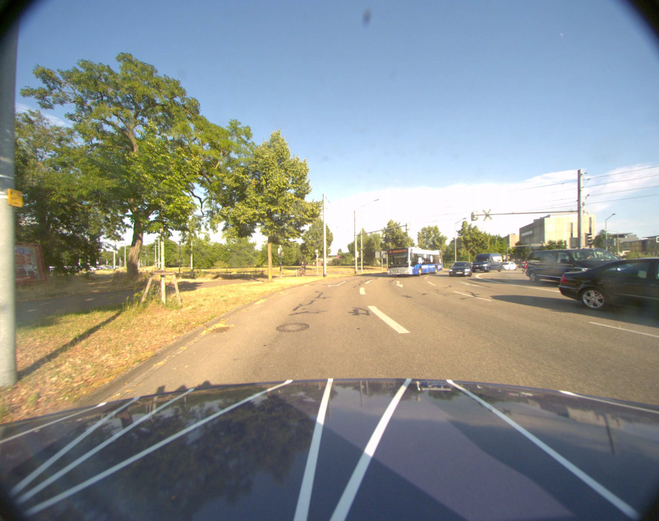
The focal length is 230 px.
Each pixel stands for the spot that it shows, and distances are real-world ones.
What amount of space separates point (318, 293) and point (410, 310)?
5873 mm

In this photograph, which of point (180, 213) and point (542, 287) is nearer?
point (180, 213)

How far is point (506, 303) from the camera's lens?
8.74 metres

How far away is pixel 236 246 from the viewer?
196 feet

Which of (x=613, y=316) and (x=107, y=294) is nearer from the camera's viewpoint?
(x=613, y=316)

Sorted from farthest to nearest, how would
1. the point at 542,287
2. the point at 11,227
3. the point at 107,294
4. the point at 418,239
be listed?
the point at 418,239
the point at 11,227
the point at 107,294
the point at 542,287

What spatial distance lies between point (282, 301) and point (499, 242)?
76.3 metres

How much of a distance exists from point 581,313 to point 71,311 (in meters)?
16.5

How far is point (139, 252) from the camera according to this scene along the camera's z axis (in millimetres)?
17461

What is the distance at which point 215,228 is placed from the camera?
18.4 metres

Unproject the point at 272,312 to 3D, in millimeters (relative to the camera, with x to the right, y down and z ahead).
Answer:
(-2010, 1700, 8034)

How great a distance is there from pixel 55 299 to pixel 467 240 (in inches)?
2171

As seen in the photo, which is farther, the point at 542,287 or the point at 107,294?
the point at 107,294

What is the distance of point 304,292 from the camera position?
43.7 ft

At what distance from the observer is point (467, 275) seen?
21771 millimetres

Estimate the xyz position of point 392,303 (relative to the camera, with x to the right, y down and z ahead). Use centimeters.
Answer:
(245, 161, 926)

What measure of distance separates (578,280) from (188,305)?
12832 millimetres

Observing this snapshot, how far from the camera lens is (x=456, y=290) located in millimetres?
12751

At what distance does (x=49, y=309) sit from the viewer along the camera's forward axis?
8202 mm

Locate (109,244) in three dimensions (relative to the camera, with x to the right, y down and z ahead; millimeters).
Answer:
(-19716, -1645, 20615)

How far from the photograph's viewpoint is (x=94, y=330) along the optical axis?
559 centimetres

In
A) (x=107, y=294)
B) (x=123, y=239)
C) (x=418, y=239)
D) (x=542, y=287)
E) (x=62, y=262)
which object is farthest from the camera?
(x=418, y=239)

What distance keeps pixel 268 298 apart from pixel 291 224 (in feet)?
30.6
